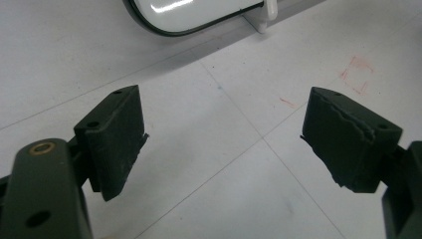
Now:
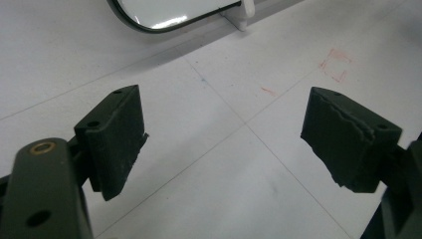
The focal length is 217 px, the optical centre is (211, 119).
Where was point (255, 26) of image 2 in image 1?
[274, 28]
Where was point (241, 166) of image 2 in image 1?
[257, 185]
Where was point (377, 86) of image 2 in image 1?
[399, 99]
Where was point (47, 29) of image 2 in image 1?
[54, 24]
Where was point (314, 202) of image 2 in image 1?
[330, 226]
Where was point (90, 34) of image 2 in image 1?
[100, 31]
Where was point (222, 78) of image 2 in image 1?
[239, 86]
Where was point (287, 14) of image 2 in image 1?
[308, 16]
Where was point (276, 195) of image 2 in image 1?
[292, 218]
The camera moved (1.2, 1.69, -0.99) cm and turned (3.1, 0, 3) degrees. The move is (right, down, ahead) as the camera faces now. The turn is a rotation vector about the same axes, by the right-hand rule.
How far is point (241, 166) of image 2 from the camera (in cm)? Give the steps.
Match in image 1: (257, 185)
Lens distortion: small
Corrected for the turn = (257, 185) rotated by (-3.1, 0, -3) degrees = (262, 195)
Shift in y = 195 - 166 = 29 px
Pixels from centre = 195 - 119 = 76 px
Depth = (focal length * move down - pixels from centre * move ahead) / shift = (217 * 1.69 - 76 * (-0.99)) / 29 = (366.73 - (-75.24)) / 29 = 441.97 / 29 = 15.2 cm
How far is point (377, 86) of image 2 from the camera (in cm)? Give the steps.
Match in image 1: (399, 99)
Lens distortion: small
Corrected for the turn = (399, 99) rotated by (-3.1, 0, -3) degrees = (397, 101)
Shift in x = 397 - 377 = 20 px
Pixels from centre = 397 - 211 = 186 px
Depth = (focal length * move right - pixels from centre * move ahead) / shift = (217 * 1.2 - 186 * (-0.99)) / 20 = (260.4 - (-184.14)) / 20 = 444.54 / 20 = 22.2 cm
